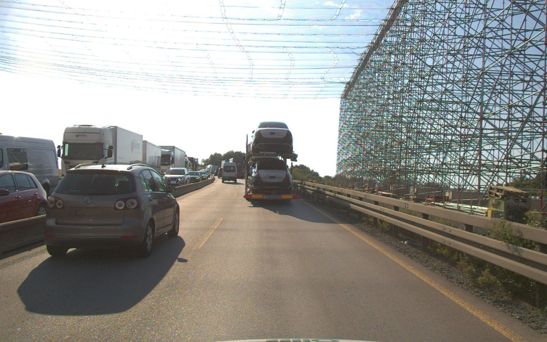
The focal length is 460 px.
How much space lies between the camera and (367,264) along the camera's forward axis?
7.66m

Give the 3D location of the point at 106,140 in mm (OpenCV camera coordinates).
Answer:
(-9756, -1522, 26167)

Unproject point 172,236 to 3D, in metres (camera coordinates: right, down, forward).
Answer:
(-2.26, 1.40, 9.88)

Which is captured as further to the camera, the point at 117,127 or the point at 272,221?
the point at 117,127

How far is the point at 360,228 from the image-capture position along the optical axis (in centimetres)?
1262

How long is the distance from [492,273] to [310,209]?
12569mm

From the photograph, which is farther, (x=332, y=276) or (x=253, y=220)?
(x=253, y=220)

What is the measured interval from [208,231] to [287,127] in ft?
33.7

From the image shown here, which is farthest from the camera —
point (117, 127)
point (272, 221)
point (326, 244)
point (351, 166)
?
point (351, 166)

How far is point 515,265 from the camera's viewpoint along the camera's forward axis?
18.2 feet

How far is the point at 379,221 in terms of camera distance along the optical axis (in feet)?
45.9

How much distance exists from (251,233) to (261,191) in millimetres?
10679

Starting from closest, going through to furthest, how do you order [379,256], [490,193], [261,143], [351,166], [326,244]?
[379,256]
[326,244]
[490,193]
[261,143]
[351,166]

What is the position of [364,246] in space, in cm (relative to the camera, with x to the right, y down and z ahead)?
(178, 155, 947)

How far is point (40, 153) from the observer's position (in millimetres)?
18657

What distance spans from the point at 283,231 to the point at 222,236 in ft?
6.02

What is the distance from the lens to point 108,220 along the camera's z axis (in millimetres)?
6908

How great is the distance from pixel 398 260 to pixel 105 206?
16.4 ft

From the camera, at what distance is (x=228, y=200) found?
2361 cm

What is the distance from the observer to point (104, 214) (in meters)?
6.89

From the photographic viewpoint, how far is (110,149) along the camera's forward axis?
25.9 meters

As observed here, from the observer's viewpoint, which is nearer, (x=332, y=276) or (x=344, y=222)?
(x=332, y=276)

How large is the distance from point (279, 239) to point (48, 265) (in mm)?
4835
